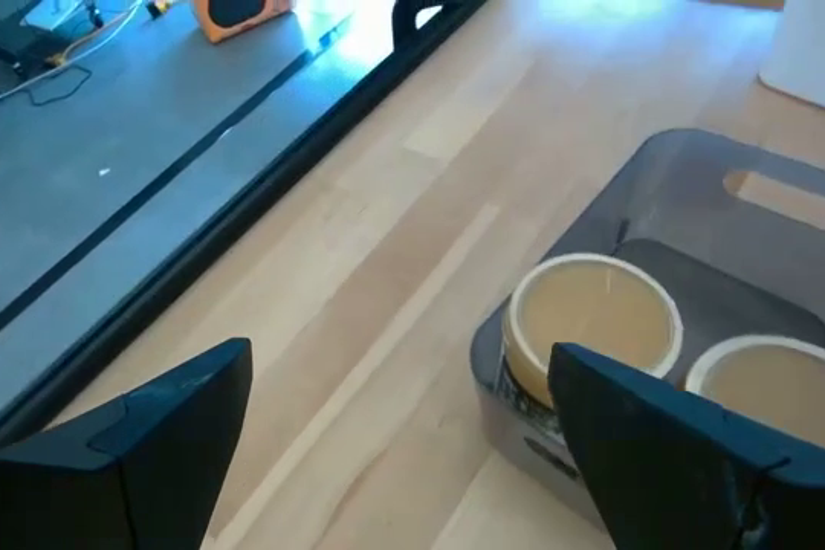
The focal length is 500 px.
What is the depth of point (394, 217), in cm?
37.5
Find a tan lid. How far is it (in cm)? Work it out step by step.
Pixel: (590, 303)
Edge pixels: (504, 344), (671, 300)
Apparent span = √((671 − 504)² + (344 − 300)²) = 173 px
Real span ≈ 6.0 cm
Distance = focal length × real span / apparent span = 500 × 6.0 / 173 = 17.3 cm
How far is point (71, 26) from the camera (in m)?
2.270
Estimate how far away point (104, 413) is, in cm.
7.3
